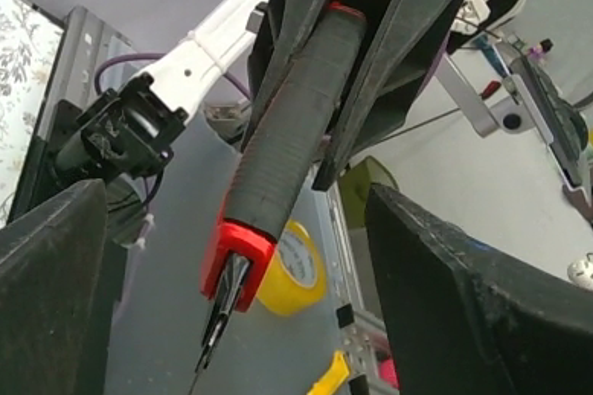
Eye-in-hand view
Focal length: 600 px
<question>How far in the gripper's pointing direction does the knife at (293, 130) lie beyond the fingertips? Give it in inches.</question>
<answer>0.6 inches</answer>
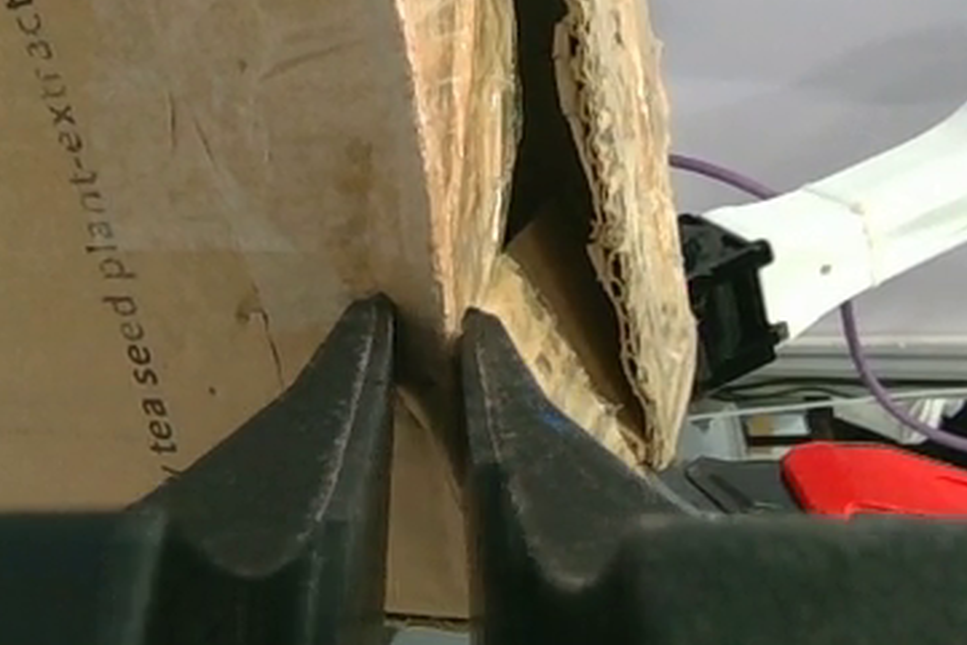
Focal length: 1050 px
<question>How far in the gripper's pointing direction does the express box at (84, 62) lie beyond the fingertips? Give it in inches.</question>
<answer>0.9 inches</answer>
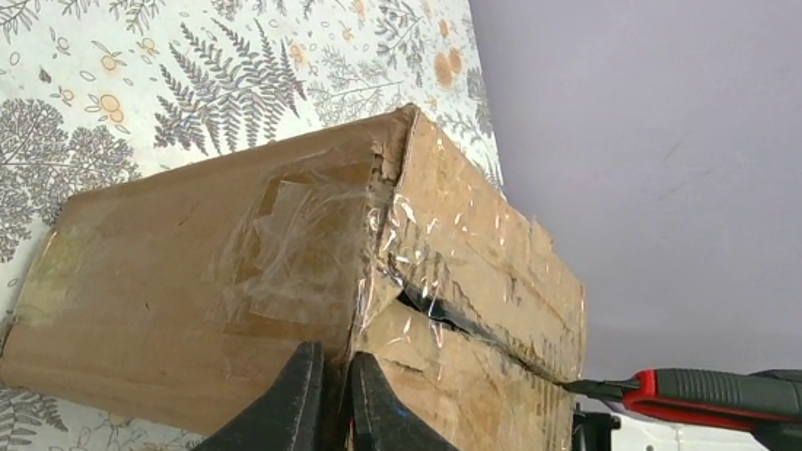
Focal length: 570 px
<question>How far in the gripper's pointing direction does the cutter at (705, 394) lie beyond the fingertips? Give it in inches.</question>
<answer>1.7 inches</answer>
